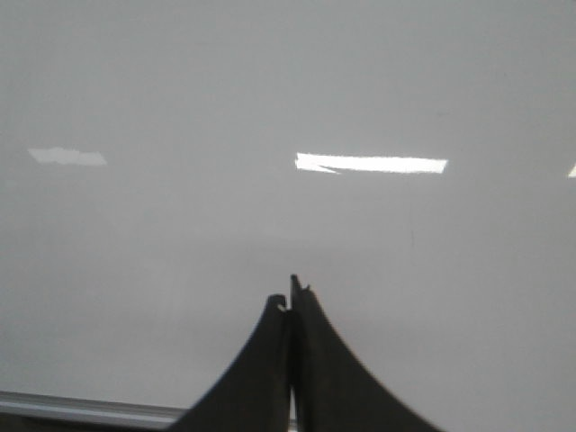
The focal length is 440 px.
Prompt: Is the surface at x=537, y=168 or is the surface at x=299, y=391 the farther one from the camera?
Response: The surface at x=537, y=168

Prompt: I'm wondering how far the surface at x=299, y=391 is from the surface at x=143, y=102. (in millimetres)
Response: 333mm

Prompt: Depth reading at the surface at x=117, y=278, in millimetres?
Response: 365mm

